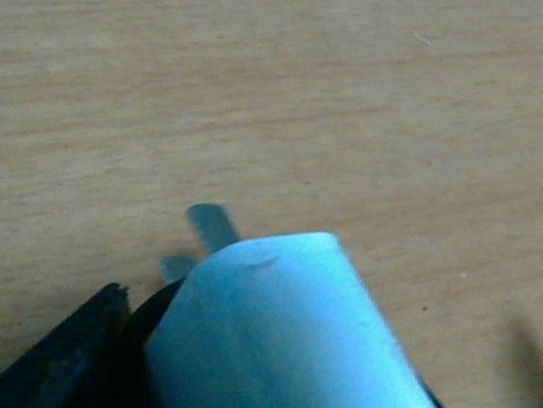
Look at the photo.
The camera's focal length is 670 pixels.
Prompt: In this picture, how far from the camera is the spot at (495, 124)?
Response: ~0.167 m.

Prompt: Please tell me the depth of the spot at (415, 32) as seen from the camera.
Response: ~0.189 m.

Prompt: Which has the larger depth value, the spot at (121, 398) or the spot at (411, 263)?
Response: The spot at (411, 263).

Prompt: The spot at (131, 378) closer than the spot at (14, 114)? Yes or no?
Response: Yes.

